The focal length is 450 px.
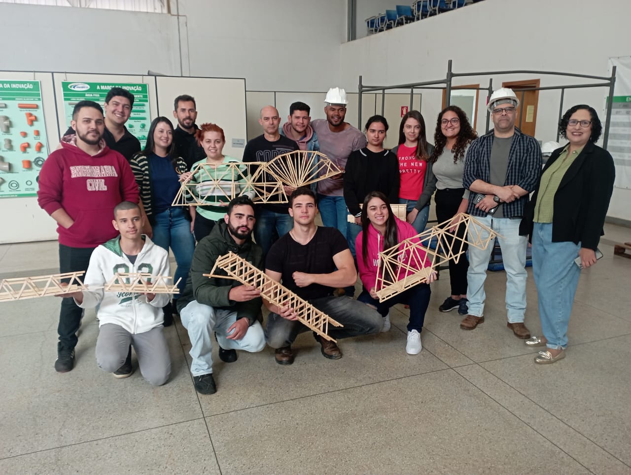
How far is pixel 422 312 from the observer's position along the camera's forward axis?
3.14 metres

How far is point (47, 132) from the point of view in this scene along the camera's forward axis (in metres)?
5.91

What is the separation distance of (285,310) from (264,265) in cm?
43

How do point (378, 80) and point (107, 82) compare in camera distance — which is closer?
point (107, 82)

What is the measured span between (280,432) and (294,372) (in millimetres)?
617

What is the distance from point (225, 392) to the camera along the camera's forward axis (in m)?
2.62

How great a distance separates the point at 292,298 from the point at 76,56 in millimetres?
9595

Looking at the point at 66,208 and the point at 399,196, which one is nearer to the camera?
the point at 66,208

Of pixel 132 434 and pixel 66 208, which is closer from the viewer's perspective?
pixel 132 434

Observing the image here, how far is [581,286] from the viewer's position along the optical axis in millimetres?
4406

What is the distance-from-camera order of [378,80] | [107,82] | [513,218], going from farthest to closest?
[378,80], [107,82], [513,218]

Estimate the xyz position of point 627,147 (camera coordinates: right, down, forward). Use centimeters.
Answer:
(444, -128, 641)

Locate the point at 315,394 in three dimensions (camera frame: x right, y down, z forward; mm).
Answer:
(1, 904, 2598)

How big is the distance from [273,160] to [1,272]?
372 centimetres

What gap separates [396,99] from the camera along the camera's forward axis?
9203mm

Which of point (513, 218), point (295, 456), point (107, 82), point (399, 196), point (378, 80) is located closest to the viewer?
point (295, 456)

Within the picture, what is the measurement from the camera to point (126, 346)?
2.68 meters

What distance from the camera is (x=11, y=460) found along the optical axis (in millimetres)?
2055

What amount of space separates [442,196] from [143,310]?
2371 mm

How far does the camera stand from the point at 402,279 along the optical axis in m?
2.95

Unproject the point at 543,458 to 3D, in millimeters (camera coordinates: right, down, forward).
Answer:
(1046, 1017, 2070)

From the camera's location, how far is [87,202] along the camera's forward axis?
108 inches

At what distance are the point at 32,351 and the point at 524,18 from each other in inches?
326
